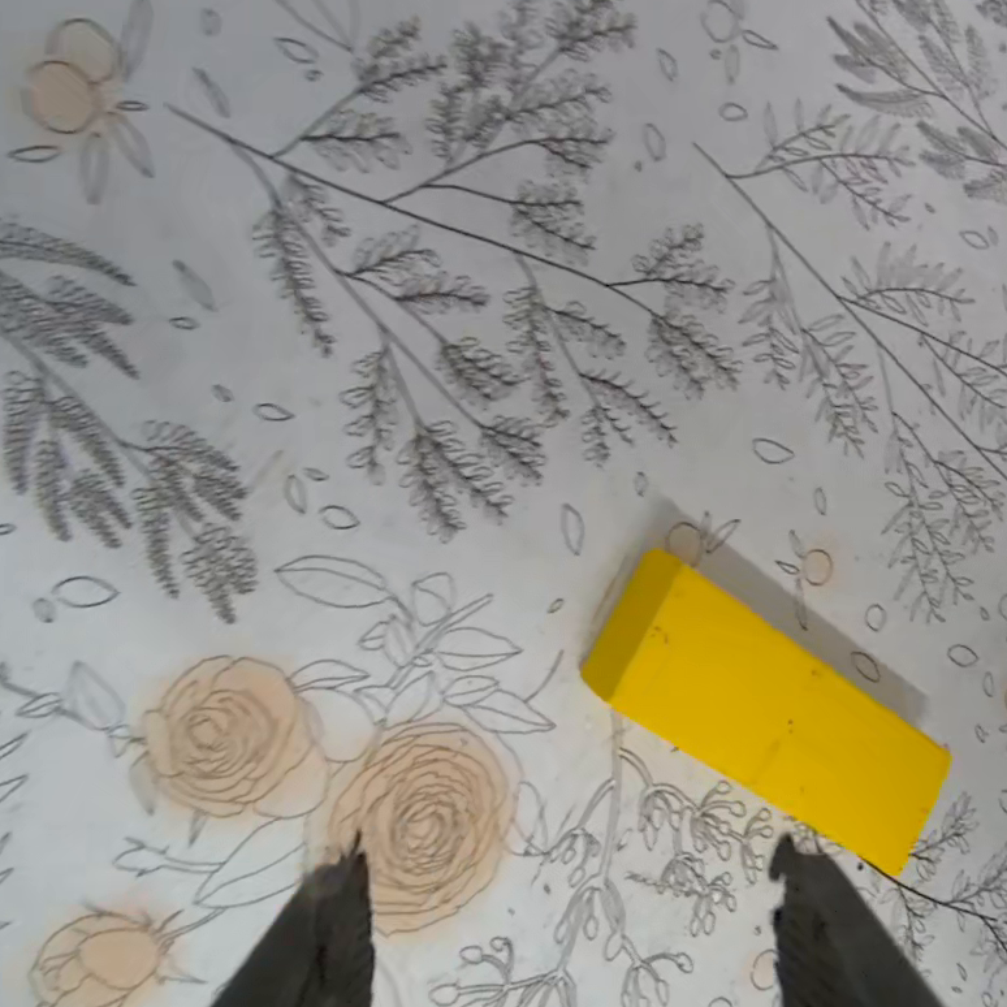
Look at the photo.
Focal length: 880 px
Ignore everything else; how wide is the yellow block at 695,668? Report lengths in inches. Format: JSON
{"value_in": 1.1}

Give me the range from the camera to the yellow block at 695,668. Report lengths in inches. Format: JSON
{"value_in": 6.9}

